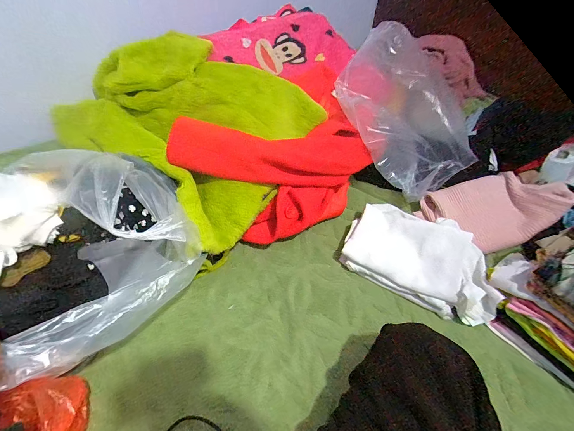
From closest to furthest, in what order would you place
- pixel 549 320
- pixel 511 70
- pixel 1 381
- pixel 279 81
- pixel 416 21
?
pixel 1 381 → pixel 549 320 → pixel 279 81 → pixel 511 70 → pixel 416 21

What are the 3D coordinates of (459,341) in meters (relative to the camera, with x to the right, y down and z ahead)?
(0.337, 0.246, 0.521)

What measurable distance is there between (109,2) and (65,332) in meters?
1.191

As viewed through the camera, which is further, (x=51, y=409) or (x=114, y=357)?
(x=114, y=357)

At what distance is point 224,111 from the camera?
604 millimetres

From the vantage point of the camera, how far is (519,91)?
64.3 centimetres

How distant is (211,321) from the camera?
558 mm

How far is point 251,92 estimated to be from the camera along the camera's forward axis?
590mm

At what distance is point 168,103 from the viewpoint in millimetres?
665

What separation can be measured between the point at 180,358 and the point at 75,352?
174mm

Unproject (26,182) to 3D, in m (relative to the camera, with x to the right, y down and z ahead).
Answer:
(-0.466, -0.059, 0.477)

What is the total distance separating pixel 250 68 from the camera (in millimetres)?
611

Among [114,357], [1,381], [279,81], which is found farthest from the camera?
[279,81]

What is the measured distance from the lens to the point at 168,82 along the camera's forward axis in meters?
0.679

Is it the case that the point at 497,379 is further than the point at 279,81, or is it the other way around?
the point at 279,81

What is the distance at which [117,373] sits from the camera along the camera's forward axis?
1.588ft

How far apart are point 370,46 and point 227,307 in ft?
2.361

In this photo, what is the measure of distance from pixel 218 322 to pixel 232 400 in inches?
5.64

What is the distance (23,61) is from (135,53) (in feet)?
1.850

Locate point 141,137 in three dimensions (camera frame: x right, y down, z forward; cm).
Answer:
(-38.3, -20.6, 70.0)

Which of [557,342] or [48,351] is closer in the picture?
[48,351]

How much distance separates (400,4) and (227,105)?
1.023 m

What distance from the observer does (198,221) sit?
517 mm
